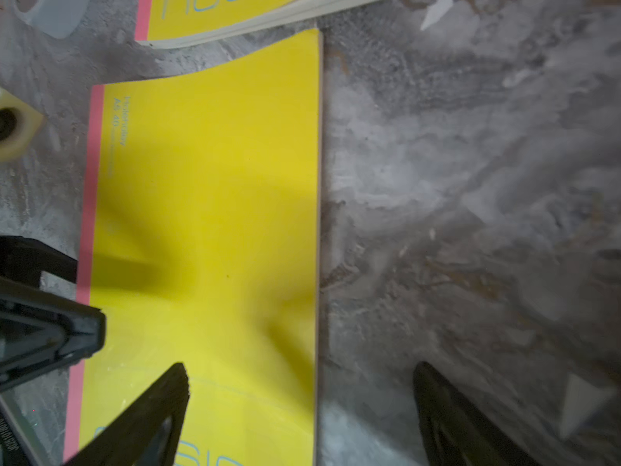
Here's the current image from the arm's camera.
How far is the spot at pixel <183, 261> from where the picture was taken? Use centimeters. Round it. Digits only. 14
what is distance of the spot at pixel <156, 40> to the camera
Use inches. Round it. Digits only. 6
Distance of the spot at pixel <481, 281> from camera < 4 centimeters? No.
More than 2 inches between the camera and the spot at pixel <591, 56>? Yes.
